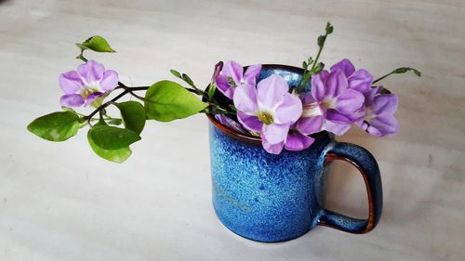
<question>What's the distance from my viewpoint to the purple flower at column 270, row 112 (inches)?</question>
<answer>19.3 inches</answer>
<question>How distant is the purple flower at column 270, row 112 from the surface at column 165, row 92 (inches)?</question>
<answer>2.8 inches</answer>
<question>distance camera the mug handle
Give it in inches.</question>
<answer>20.6 inches</answer>
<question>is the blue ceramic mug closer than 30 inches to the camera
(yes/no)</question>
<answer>yes</answer>
